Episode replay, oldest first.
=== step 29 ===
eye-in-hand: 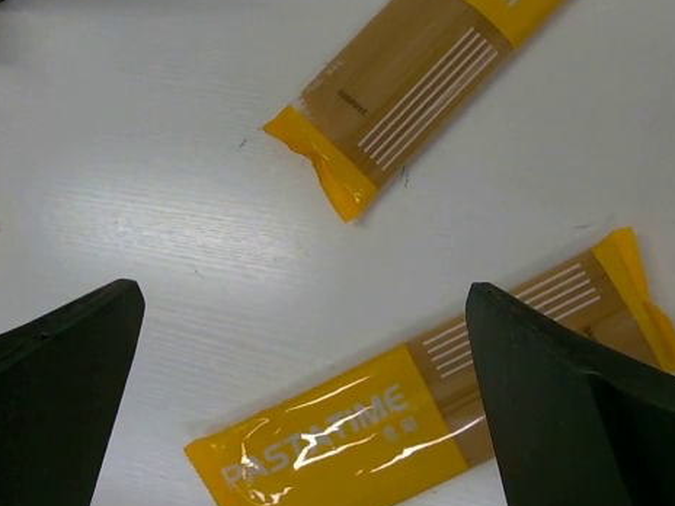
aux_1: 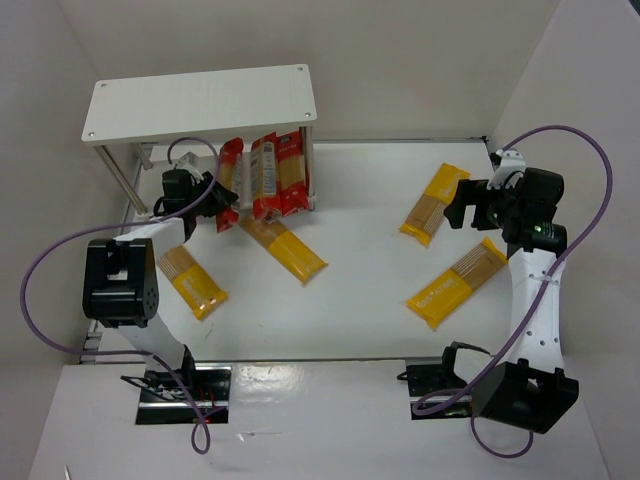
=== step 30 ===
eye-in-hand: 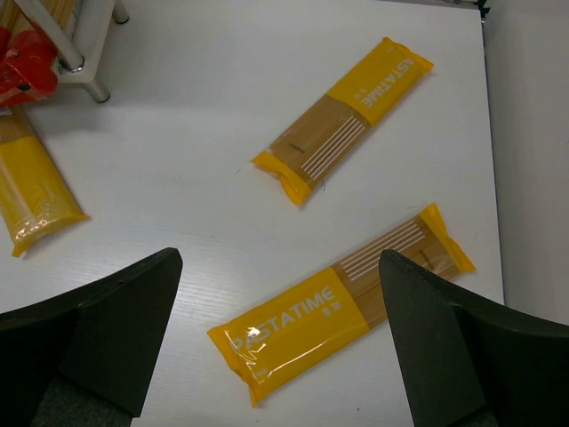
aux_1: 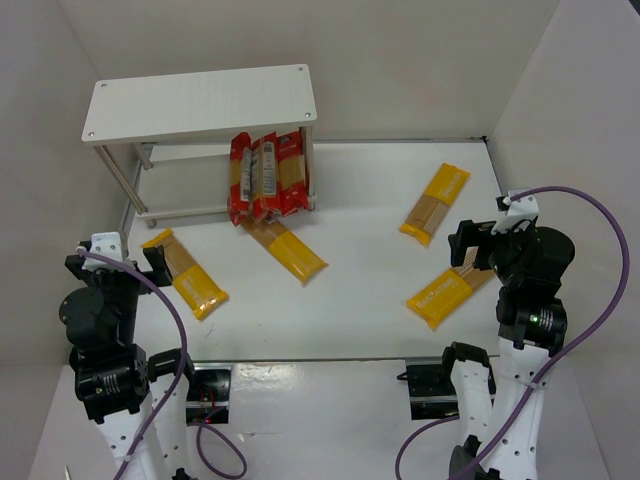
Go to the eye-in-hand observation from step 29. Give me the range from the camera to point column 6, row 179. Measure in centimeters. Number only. 42.9
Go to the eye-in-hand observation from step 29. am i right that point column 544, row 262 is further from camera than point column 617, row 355 yes
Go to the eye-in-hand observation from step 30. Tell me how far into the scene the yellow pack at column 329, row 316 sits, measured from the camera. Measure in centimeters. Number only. 39.1
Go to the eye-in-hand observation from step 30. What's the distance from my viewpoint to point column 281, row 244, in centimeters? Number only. 44.2
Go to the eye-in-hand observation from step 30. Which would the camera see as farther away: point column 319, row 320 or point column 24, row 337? point column 319, row 320
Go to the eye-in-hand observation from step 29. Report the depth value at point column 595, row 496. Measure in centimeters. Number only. 8.2
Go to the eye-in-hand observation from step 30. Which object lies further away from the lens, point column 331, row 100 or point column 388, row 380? point column 331, row 100
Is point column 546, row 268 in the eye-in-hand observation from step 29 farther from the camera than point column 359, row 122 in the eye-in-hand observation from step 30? no
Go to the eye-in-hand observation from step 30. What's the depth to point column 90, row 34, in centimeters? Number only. 47.3
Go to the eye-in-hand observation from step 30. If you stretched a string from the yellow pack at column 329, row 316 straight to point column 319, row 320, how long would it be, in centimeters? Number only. 1.2
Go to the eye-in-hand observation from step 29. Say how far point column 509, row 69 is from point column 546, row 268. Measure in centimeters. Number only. 13.7
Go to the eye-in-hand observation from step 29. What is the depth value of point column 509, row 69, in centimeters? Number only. 38.4
